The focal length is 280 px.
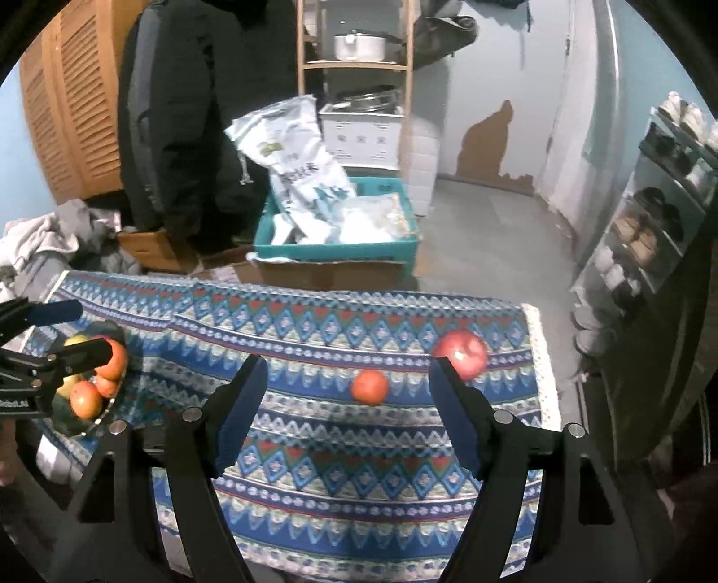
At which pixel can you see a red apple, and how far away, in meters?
[461,354], 0.313 meters

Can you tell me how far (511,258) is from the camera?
1.057 meters

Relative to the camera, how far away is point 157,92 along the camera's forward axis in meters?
0.396

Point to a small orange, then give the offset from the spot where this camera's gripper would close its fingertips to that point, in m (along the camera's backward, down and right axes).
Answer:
(369, 387), offset (-0.188, 0.080, 0.025)

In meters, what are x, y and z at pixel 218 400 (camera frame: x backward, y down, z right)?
(-0.082, 0.037, -0.044)

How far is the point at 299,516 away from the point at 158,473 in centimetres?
19.2

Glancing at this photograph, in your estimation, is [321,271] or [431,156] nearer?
[321,271]

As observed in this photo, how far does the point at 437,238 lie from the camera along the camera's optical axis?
1.138 metres

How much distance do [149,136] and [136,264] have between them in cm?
68.1

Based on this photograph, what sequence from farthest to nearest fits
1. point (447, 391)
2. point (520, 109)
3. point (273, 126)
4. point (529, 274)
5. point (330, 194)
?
point (520, 109)
point (529, 274)
point (330, 194)
point (273, 126)
point (447, 391)

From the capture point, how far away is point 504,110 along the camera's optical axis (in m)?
1.114

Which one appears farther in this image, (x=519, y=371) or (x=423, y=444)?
(x=519, y=371)

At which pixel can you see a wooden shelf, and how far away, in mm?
(356, 66), 554 mm

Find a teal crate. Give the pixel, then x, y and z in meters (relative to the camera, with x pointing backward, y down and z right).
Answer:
[336, 250], at (-0.562, -0.081, -0.023)

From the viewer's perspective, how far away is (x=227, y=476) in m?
0.262

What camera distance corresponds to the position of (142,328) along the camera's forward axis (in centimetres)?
40.8

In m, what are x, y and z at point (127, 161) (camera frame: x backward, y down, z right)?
(-0.528, -0.360, -0.615)

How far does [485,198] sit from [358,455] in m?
1.535

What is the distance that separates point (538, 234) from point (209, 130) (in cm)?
148.5

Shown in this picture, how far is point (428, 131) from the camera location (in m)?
0.917

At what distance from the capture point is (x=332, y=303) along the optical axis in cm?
41.3

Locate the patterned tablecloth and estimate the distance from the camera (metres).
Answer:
[341,465], 0.285 metres

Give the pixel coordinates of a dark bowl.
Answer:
[89,424]
